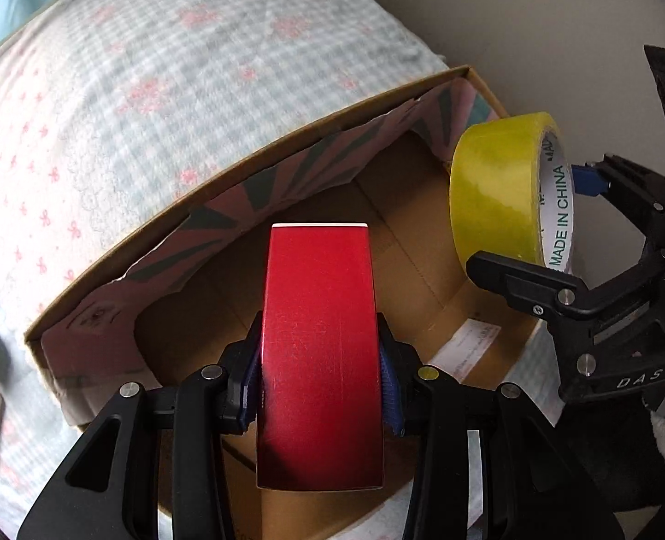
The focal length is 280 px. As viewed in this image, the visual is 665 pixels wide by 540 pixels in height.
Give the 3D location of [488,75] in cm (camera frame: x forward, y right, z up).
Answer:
(37.5, 29.6, 35.1)

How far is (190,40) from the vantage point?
18.4 centimetres

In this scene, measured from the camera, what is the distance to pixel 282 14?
0.709 ft

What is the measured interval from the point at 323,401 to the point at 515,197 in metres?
0.100

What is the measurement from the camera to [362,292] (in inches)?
3.96

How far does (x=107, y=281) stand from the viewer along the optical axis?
0.298 ft

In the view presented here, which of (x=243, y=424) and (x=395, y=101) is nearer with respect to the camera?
(x=243, y=424)

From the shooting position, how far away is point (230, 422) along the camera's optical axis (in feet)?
0.212

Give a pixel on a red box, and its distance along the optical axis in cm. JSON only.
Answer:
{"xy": [320, 335], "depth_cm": 9.3}

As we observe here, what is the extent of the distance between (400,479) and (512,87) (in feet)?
1.878

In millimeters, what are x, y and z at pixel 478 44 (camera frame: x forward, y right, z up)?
(340, 272, 400)

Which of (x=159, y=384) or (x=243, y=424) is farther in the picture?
(x=159, y=384)

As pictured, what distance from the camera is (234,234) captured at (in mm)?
168

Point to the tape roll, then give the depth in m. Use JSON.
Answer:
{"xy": [500, 196], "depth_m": 0.097}

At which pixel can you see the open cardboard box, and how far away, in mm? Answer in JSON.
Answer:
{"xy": [238, 182], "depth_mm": 110}

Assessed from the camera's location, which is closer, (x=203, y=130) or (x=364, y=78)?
(x=203, y=130)

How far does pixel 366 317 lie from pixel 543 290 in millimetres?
69

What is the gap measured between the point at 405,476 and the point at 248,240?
7.02 inches

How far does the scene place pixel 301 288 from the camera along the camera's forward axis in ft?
0.328

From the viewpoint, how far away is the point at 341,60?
230mm
